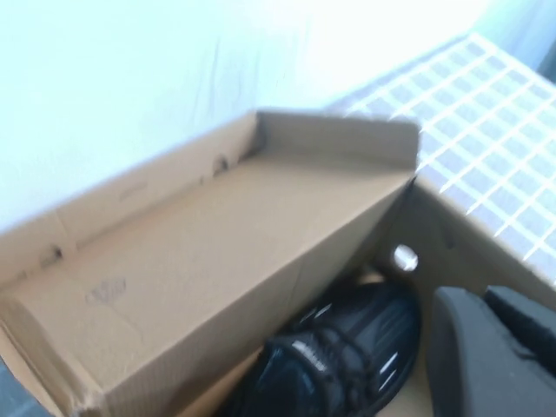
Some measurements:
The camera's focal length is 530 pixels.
The range from the camera to the spot at pixel column 435, row 131 is 0.685 m.
As the crow flies, the spot at pixel column 434, row 101 to the spot at pixel column 109, row 58 is 0.473 m.
Out of the spot at pixel column 417, row 322 and the spot at pixel column 457, row 159, the one further from the camera is the spot at pixel column 457, row 159.
